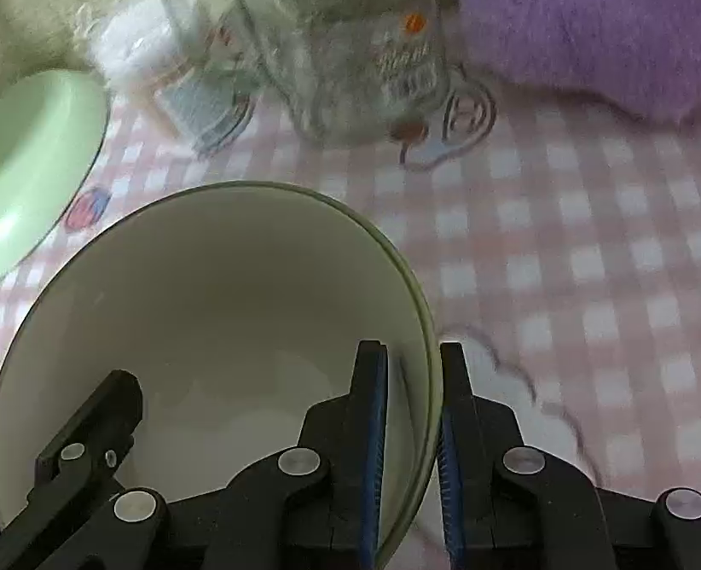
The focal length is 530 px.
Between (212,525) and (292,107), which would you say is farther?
(292,107)

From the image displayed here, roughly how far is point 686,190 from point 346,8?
0.497 ft

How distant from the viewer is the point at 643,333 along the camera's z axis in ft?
0.53

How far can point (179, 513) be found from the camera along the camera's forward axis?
0.259 ft

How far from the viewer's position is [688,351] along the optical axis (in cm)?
15.4

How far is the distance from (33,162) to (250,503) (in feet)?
0.90

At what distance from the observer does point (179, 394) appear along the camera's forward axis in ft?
0.55

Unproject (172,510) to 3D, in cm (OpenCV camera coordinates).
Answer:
(-3.0, 3.8, 7.9)

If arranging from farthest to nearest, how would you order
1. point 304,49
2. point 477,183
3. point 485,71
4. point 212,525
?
point 485,71 > point 477,183 > point 304,49 > point 212,525

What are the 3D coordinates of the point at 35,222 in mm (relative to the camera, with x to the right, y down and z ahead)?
(-179, -30, 257)

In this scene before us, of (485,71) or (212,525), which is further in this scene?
(485,71)

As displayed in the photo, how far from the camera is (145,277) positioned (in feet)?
0.51

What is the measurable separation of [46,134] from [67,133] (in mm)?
17

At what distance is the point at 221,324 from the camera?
167 millimetres

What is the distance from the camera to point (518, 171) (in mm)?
203

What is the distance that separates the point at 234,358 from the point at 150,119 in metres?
0.13

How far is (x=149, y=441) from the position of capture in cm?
16.6

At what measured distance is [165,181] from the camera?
25.1 cm

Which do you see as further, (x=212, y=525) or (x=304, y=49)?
(x=304, y=49)

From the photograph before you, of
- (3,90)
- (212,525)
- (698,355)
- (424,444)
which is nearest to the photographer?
(212,525)

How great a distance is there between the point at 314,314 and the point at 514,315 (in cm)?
7.3

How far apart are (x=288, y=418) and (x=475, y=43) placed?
16.4 centimetres

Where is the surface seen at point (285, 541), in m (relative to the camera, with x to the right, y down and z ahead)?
(-0.010, 0.038, 0.070)
